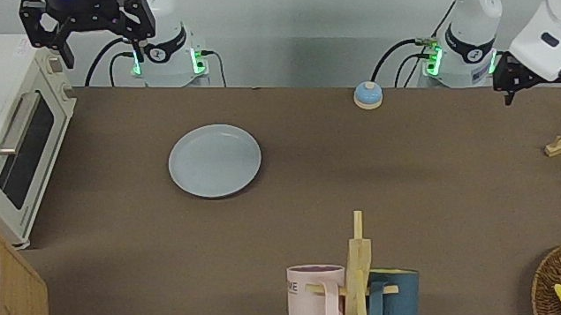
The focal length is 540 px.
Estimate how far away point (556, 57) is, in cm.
60.9
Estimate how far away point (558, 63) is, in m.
0.609
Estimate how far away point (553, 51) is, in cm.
61.1
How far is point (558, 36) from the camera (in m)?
0.611
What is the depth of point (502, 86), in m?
0.758
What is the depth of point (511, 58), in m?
0.724
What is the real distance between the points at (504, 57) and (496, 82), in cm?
4.0
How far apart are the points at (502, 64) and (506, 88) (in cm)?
4.8
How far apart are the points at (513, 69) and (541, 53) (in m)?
0.106
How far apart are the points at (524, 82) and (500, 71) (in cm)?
3.6
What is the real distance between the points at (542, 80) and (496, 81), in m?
0.065
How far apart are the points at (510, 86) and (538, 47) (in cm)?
15.2
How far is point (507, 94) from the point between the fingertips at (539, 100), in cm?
5.8
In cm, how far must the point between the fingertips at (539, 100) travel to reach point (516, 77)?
6.7
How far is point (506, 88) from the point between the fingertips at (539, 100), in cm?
7.1
